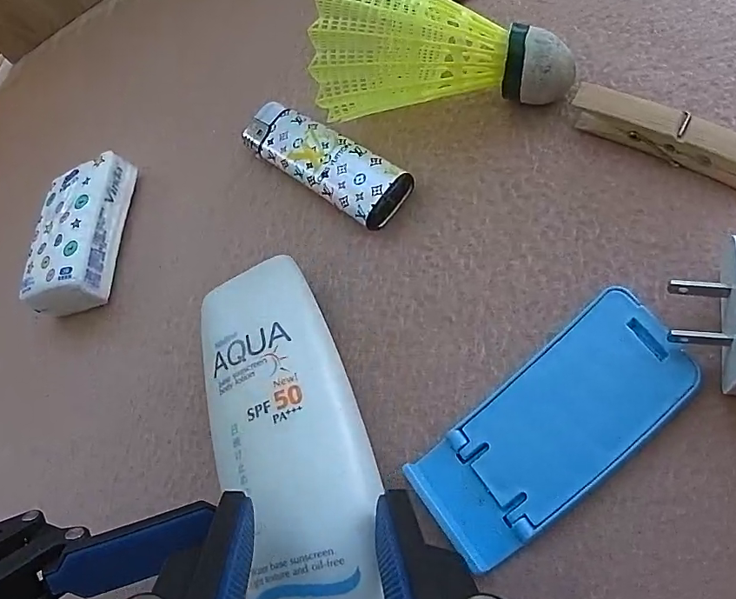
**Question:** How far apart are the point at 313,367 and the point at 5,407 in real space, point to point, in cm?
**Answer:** 22.0 centimetres

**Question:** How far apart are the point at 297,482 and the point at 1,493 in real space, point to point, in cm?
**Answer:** 21.5 centimetres

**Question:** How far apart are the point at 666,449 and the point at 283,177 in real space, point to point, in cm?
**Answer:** 16.3 centimetres

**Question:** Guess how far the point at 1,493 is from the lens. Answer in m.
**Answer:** 0.230 metres

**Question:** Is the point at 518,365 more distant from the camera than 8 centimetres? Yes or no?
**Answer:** Yes

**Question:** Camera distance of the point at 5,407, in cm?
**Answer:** 25.2 centimetres

